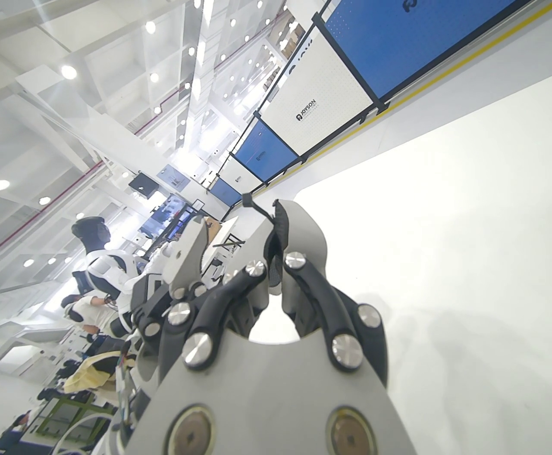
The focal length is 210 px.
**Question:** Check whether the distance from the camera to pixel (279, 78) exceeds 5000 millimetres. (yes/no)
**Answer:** No

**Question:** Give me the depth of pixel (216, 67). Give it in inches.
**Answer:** 223.4 inches

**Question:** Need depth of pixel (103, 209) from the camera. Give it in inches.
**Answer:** 212.4 inches

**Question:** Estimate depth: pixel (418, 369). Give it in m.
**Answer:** 0.176 metres

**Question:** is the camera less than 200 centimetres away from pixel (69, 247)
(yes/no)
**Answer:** No

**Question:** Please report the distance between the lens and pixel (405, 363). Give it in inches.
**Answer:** 7.3 inches

